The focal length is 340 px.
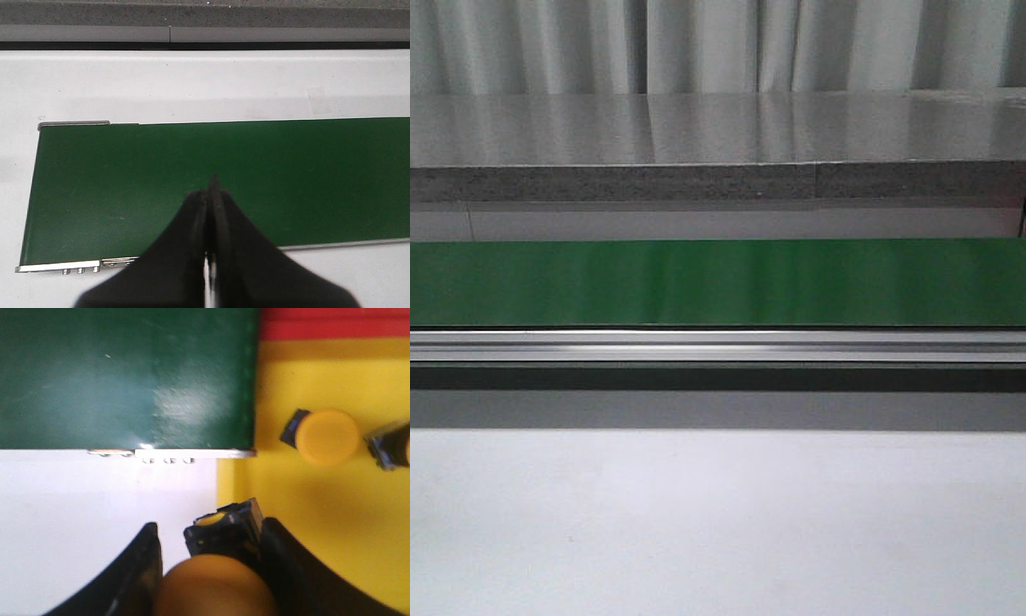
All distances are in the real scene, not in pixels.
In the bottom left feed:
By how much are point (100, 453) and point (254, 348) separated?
126 millimetres

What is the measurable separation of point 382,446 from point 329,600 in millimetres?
219

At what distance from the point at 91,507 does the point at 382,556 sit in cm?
25.5

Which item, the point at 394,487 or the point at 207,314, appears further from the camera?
the point at 394,487

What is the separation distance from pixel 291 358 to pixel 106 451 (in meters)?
0.164

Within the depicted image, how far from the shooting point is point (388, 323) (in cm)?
24.2

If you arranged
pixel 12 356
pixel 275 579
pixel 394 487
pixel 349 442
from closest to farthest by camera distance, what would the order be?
pixel 275 579 → pixel 349 442 → pixel 12 356 → pixel 394 487

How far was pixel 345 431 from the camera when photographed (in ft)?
0.674

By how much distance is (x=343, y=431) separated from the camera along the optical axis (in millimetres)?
206

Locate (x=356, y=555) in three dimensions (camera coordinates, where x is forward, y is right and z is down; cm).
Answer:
(28.8, 12.8, 7.9)

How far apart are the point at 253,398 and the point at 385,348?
12.0 centimetres

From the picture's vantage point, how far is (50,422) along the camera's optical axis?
0.752 feet

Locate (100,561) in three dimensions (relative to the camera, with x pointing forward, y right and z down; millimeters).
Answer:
(310, -95, 90)

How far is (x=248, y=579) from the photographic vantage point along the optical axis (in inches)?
3.82

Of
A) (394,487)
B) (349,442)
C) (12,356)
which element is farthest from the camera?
(394,487)

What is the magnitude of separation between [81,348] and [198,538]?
157mm

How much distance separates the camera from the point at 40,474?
30.8 cm

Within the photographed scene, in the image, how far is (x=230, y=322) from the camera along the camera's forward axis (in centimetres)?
21.4

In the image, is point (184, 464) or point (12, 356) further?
point (184, 464)

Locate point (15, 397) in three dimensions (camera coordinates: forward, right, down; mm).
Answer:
(229, -127, -43)

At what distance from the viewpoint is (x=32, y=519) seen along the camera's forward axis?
12.29 inches

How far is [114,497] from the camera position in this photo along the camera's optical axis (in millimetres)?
304

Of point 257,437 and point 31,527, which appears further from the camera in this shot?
point 31,527
